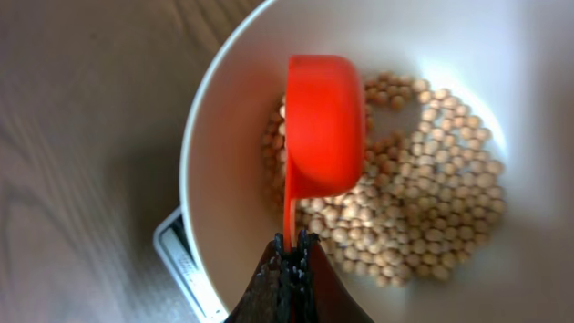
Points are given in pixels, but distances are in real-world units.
The distance of pixel (77, 26) from pixel (165, 51) is about 99 mm.
The depth of pixel (165, 51) is 245 mm.
Depth comparison of pixel (527, 177) and pixel (77, 26): the farther is pixel (77, 26).
The estimated distance from pixel (553, 246) to pixel (39, 222) is 343 mm.
Seen from the camera, pixel (35, 66) lies at a depth of 272 mm.
Pixel (384, 210) lies at a distance from pixel (527, 177) of about 66 mm.
